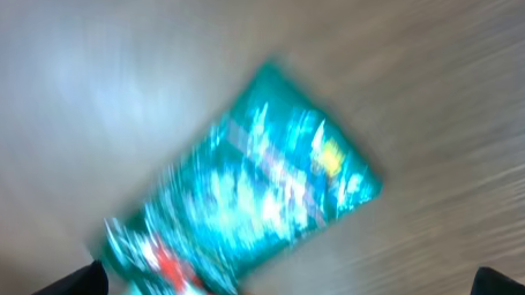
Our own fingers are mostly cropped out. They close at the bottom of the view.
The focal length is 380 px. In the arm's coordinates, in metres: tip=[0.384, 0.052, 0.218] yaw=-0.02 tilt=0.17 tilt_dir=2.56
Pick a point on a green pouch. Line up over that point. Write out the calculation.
Green pouch: pixel (274, 176)
Going straight down, the gripper lands at: (331, 99)
Offset right in the image ≈ -0.048 m
Offset up in the image ≈ -0.070 m
Image right, in the arm's axes = (cos(yaw), sin(yaw)) = (cos(-0.02), sin(-0.02)) = (1.000, -0.020)
Image up, in the arm's axes = (-sin(yaw), cos(yaw)) = (0.020, 1.000)
Move = offset right * image right + offset up * image up = -0.048 * (1.000, -0.020) + (-0.070) * (0.020, 1.000) = (-0.049, -0.069) m
Goal = tip + move = (0.384, 0.052) + (-0.049, -0.069) = (0.335, -0.017) m
Distance to move = sqrt((-0.049)^2 + (-0.069)^2) = 0.085 m
Lined up to begin with (within 0.02 m)? 0.085 >= 0.02, so no
